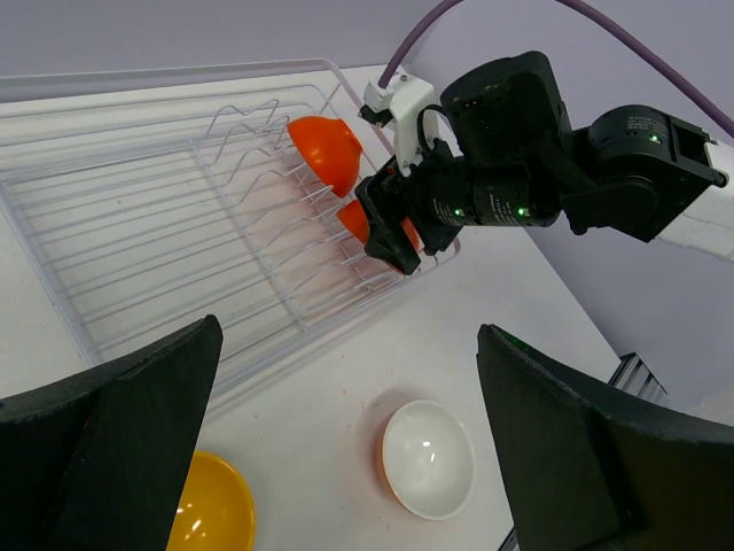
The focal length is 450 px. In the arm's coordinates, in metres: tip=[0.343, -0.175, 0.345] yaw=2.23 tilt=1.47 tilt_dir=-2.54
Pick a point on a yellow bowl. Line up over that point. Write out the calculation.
Yellow bowl: pixel (215, 519)
Spot straight below the gripper: (188, 475)
Error right in the picture ≈ 0.024 m
Error up in the picture ≈ -0.036 m
Picture right, in the arm's axes = (cos(yaw), sin(yaw)) = (cos(2.23), sin(2.23)) = (-0.612, 0.790)
Picture up, in the arm's axes = (-sin(yaw), cos(yaw)) = (-0.790, -0.612)
Move = error right · picture right + error up · picture up = 0.024 · (-0.612, 0.790) + (-0.036) · (-0.790, -0.612) = (0.014, 0.041) m
Target = tip + move = (0.343, -0.175) + (0.014, 0.041) = (0.357, -0.134) m
Length of the move = √(0.014² + 0.041²) = 0.043 m
Lined up to begin with (within 0.02 m)? 0.043 ≥ 0.02, so no
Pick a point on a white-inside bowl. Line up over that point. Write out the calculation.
White-inside bowl: pixel (427, 444)
Spot straight below the gripper: (188, 475)
Error right in the picture ≈ 0.254 m
Error up in the picture ≈ 0.054 m
Picture right, in the arm's axes = (cos(yaw), sin(yaw)) = (cos(2.23), sin(2.23)) = (-0.612, 0.790)
Picture up, in the arm's axes = (-sin(yaw), cos(yaw)) = (-0.790, -0.612)
Move = error right · picture right + error up · picture up = 0.254 · (-0.612, 0.790) + 0.054 · (-0.790, -0.612) = (-0.198, 0.168) m
Target = tip + move = (0.343, -0.175) + (-0.198, 0.168) = (0.145, -0.007) m
Length of the move = √((-0.198)² + 0.168²) = 0.260 m
Lined up to begin with (within 0.02 m)? 0.260 ≥ 0.02, so no
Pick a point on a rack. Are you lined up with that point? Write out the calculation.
Rack: pixel (164, 207)
Spot straight below the gripper: (188, 475)
Error right in the picture ≈ -0.086 m
Error up in the picture ≈ 0.269 m
Picture right, in the arm's axes = (cos(yaw), sin(yaw)) = (cos(2.23), sin(2.23)) = (-0.612, 0.790)
Picture up, in the arm's axes = (-sin(yaw), cos(yaw)) = (-0.790, -0.612)
Move = error right · picture right + error up · picture up = -0.086 · (-0.612, 0.790) + 0.269 · (-0.790, -0.612) = (-0.160, -0.233) m
Target = tip + move = (0.343, -0.175) + (-0.160, -0.233) = (0.183, -0.408) m
Length of the move = √((-0.160)² + (-0.233)²) = 0.283 m
Lined up (within 0.02 m)? 0.283 ≥ 0.02, so no
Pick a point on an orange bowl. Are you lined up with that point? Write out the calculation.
Orange bowl: pixel (325, 142)
Spot straight below the gripper: (188, 475)
Error right in the picture ≈ 0.060 m
Error up in the picture ≈ 0.345 m
Picture right, in the arm's axes = (cos(yaw), sin(yaw)) = (cos(2.23), sin(2.23)) = (-0.612, 0.790)
Picture up, in the arm's axes = (-sin(yaw), cos(yaw)) = (-0.790, -0.612)
Move = error right · picture right + error up · picture up = 0.060 · (-0.612, 0.790) + 0.345 · (-0.790, -0.612) = (-0.309, -0.164) m
Target = tip + move = (0.343, -0.175) + (-0.309, -0.164) = (0.034, -0.339) m
Length of the move = √((-0.309)² + (-0.164)²) = 0.350 m
Lined up (within 0.02 m)? 0.350 ≥ 0.02, so no
